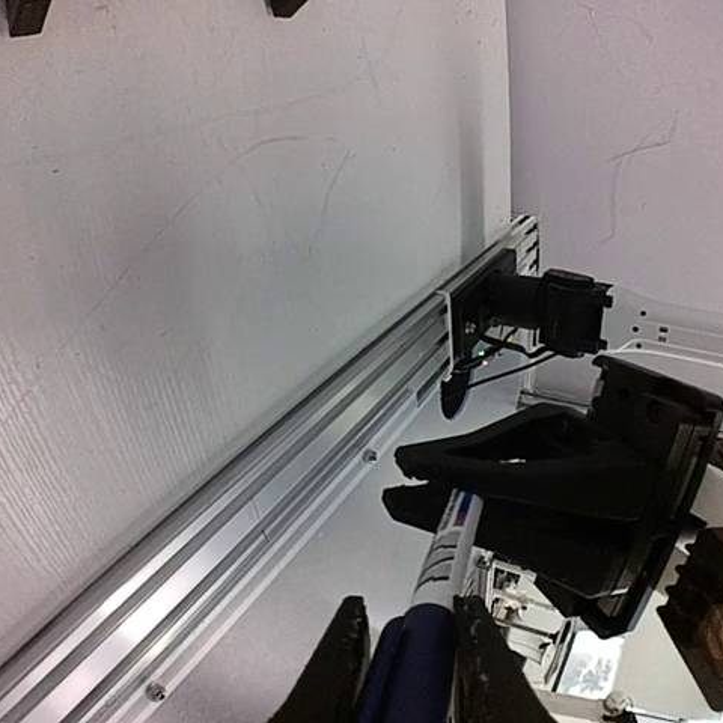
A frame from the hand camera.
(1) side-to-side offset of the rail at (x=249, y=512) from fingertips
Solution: 102 mm left
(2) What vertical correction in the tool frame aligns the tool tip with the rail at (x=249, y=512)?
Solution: 125 mm down
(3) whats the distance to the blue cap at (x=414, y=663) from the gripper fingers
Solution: 26 mm
